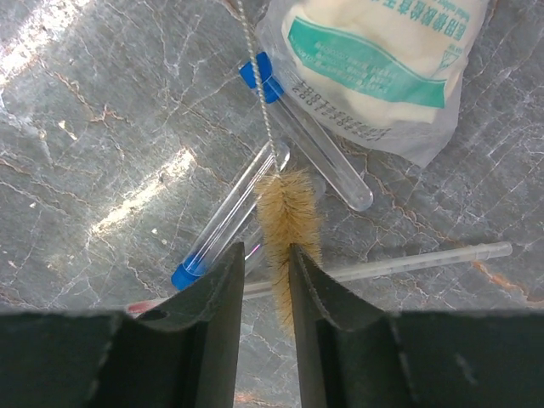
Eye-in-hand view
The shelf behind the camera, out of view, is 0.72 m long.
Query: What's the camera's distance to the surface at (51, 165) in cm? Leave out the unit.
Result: 14.4
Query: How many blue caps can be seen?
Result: There are two blue caps in view.
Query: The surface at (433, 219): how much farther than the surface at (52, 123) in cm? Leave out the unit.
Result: 3.6
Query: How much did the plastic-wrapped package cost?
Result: Can't tell from the photo.
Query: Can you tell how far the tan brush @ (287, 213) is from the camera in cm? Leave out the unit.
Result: 14.4
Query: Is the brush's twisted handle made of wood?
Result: No, it looks like twisted wire.
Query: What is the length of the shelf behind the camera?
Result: The shelf is 0.72 m long.
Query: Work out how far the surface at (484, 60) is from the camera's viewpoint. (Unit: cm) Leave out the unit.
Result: 14.1
